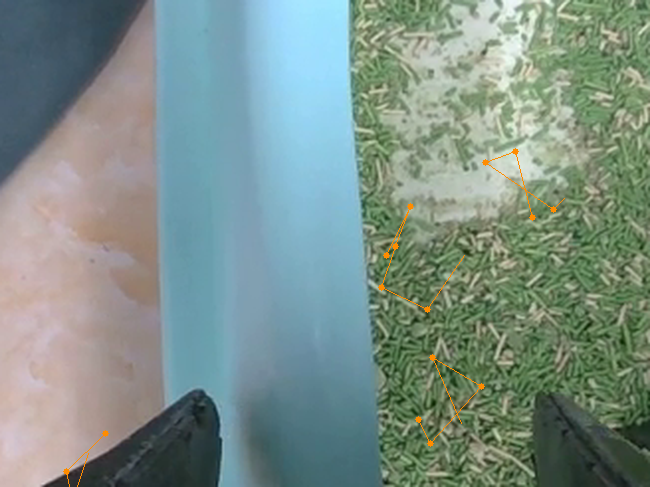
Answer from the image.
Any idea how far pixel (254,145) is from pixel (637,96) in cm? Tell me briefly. Just about 20.9 cm.
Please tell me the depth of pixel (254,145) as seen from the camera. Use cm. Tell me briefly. The camera is 13.1 cm from pixel (254,145).
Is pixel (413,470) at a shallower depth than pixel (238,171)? no
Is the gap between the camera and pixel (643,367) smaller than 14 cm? no
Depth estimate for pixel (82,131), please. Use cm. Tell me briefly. Close to 28.5 cm.
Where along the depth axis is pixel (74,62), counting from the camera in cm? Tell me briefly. Around 27.5 cm.
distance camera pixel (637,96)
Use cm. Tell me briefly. 29.0 cm.
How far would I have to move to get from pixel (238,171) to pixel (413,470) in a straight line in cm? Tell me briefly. About 15.7 cm.
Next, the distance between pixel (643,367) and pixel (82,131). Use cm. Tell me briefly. About 21.4 cm apart.
